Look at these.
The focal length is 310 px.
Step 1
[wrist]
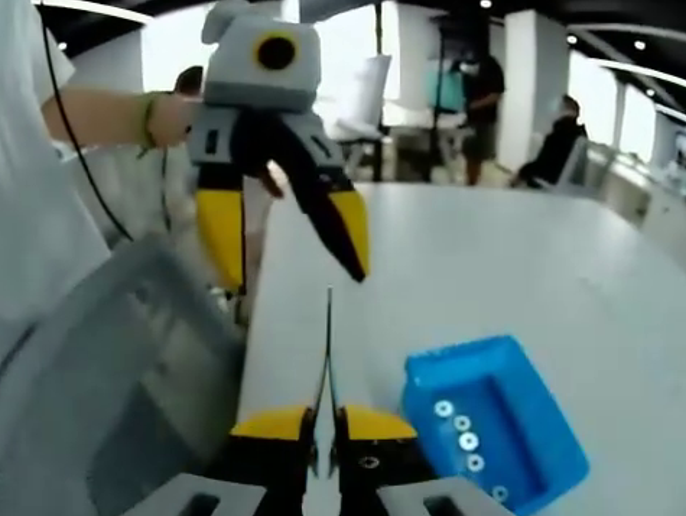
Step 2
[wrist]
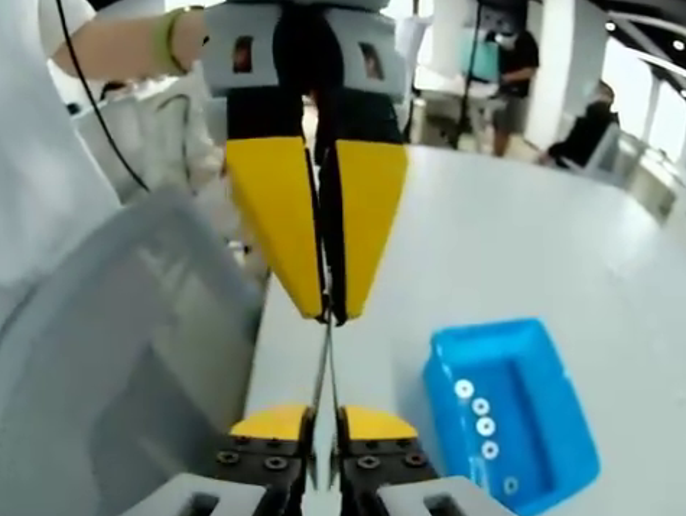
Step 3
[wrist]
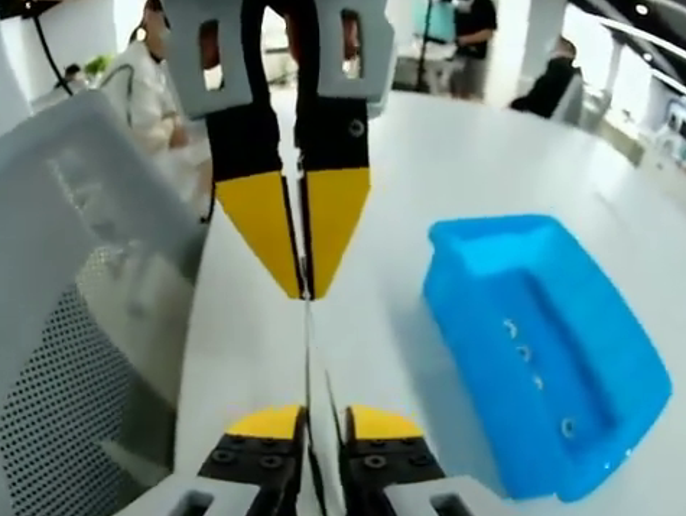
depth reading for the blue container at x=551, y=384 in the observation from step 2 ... 8.3 in
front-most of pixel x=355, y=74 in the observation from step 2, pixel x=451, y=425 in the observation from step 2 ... pixel x=355, y=74 in the observation from step 2
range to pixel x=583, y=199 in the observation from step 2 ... 24.5 in
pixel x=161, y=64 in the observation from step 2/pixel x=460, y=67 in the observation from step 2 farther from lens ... pixel x=460, y=67 in the observation from step 2
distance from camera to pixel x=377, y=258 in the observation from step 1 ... 19.0 in
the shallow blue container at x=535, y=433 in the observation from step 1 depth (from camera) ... 8.1 in
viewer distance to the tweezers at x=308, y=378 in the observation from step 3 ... 6.2 in
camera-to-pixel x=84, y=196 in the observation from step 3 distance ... 5.7 in
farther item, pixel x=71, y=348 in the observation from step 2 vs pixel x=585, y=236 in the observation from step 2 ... pixel x=585, y=236 in the observation from step 2
